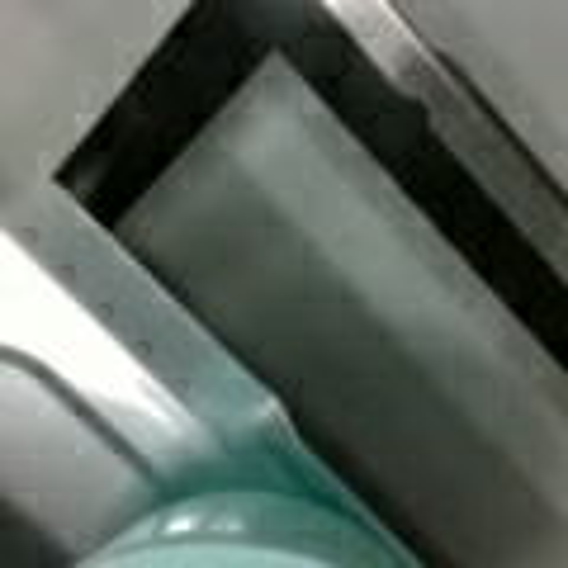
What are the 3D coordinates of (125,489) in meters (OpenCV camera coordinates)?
(-0.053, 0.054, 0.212)

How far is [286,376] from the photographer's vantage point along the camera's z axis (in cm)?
27.6

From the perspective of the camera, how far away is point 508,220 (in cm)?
19.4

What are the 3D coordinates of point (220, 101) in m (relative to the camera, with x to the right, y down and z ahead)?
(-0.025, -0.058, 0.205)

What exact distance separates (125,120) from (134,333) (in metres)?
0.066

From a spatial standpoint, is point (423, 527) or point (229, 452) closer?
point (229, 452)

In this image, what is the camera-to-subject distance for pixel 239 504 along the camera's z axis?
196mm

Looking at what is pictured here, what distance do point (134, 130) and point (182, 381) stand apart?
77mm

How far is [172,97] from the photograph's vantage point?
20.8 cm

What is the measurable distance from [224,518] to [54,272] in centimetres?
8.1

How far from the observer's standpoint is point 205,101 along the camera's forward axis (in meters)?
0.206

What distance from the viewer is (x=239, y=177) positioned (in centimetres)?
25.8

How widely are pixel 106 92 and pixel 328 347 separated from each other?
12.1 centimetres

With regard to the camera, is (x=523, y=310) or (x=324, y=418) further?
(x=324, y=418)

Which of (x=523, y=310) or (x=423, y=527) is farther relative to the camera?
(x=423, y=527)

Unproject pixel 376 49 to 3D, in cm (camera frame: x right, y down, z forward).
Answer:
(1.8, -6.6, 18.6)

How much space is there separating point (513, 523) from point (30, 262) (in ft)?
0.635

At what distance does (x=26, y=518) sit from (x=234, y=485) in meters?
0.066

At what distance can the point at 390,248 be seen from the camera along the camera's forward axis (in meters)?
0.252

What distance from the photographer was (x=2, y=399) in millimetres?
210

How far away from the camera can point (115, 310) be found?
19.7 cm
